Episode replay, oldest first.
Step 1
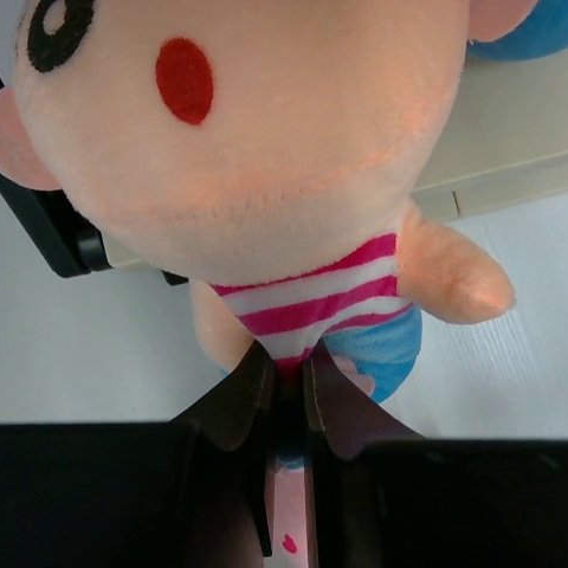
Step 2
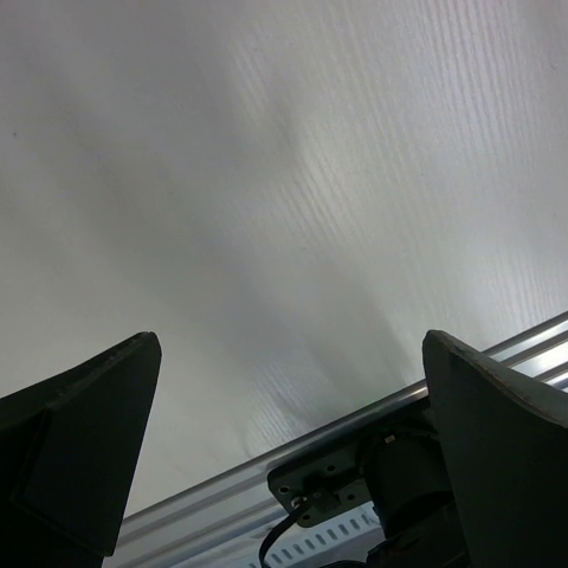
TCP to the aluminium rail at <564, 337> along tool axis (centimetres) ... 10.8
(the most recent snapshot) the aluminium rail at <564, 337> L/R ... right
